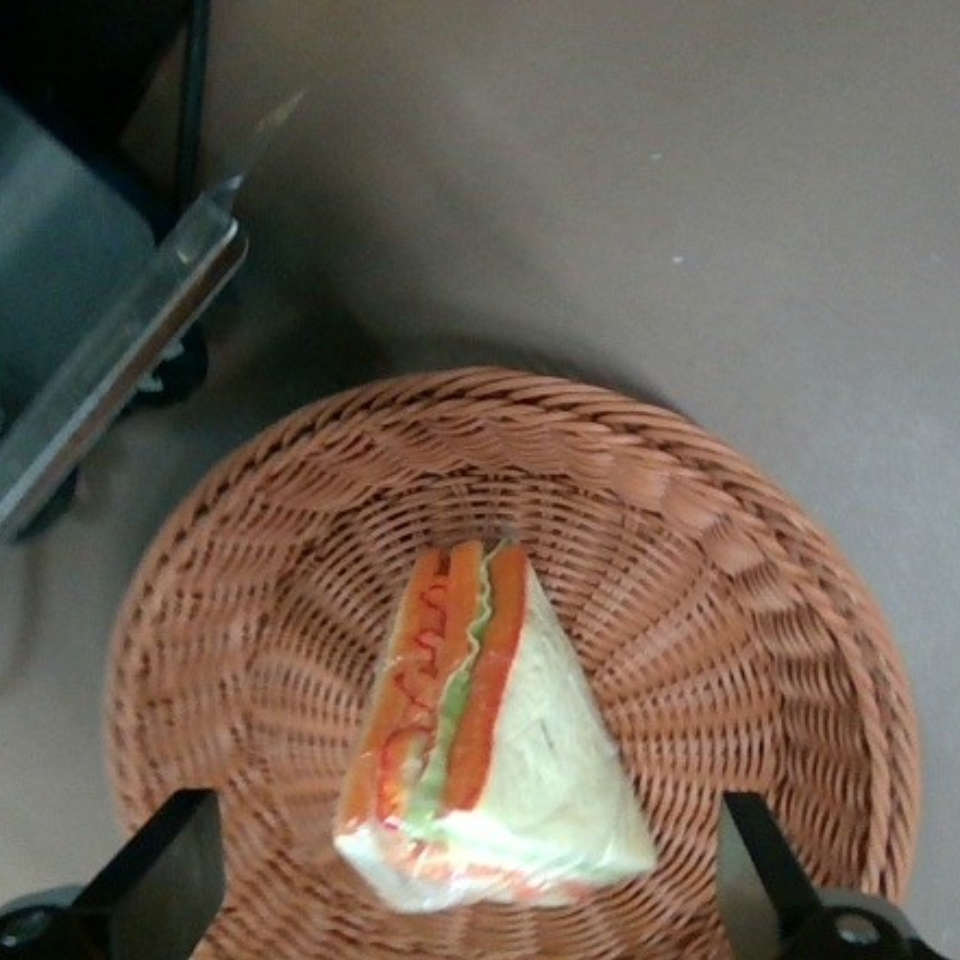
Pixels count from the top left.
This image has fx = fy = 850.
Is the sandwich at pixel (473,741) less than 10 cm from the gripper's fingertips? Yes
